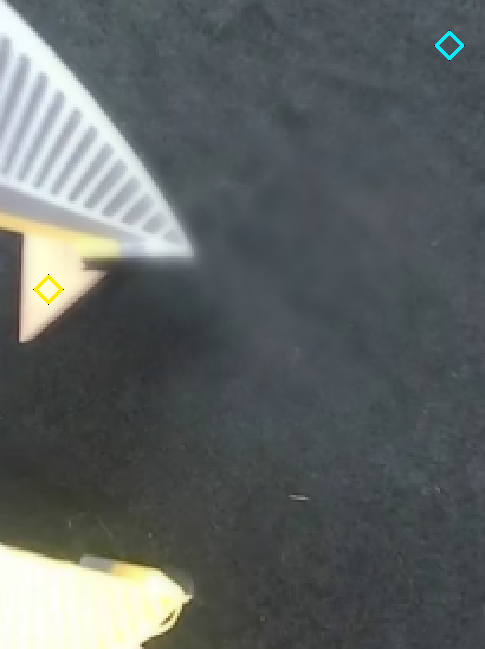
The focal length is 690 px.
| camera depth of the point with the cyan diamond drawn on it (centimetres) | 13.6 |
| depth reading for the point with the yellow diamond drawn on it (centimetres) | 14.7 |
